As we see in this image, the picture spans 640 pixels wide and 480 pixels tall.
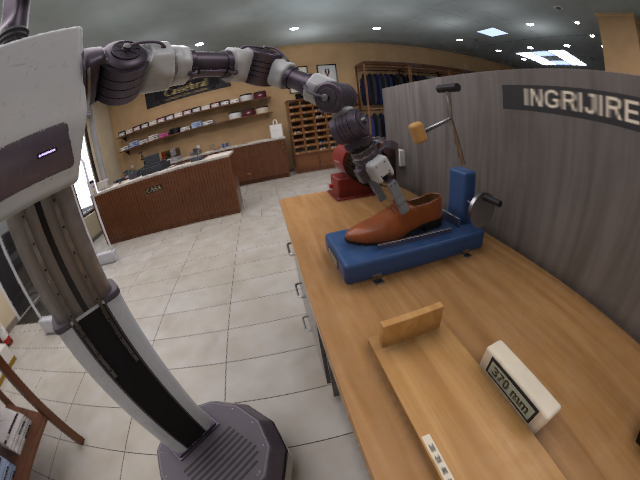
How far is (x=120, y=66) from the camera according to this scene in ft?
0.880

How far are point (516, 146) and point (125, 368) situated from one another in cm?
120.5

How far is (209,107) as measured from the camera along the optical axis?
485.2 centimetres

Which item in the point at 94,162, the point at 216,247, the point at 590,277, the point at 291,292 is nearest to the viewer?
the point at 590,277

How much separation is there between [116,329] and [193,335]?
1.250 metres

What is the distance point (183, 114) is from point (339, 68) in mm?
3765

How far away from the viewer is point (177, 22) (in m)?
2.450

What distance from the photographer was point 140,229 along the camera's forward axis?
3508 mm

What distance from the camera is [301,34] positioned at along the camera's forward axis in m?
4.245

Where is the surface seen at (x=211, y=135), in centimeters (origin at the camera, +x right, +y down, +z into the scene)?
(-250.4, -241.1, 540.6)

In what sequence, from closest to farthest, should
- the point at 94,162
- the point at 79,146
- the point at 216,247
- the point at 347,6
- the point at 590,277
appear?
1. the point at 79,146
2. the point at 590,277
3. the point at 216,247
4. the point at 347,6
5. the point at 94,162

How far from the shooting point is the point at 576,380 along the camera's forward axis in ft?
0.826

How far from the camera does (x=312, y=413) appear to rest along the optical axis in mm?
1049

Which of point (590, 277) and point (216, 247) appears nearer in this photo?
point (590, 277)

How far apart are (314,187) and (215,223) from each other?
1858 mm

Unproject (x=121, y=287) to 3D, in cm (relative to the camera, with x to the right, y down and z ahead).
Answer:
(-211.8, 50.7, 222.7)

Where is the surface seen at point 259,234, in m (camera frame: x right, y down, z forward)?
(-0.701, -0.064, 2.999)

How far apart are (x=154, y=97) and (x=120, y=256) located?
4.032 metres

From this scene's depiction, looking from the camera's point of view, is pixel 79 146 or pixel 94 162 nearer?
pixel 79 146

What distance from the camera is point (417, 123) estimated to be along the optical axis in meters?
0.577

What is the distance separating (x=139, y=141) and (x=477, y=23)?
7.507 metres

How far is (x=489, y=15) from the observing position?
267.1 cm

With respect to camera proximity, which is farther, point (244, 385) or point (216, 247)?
point (216, 247)
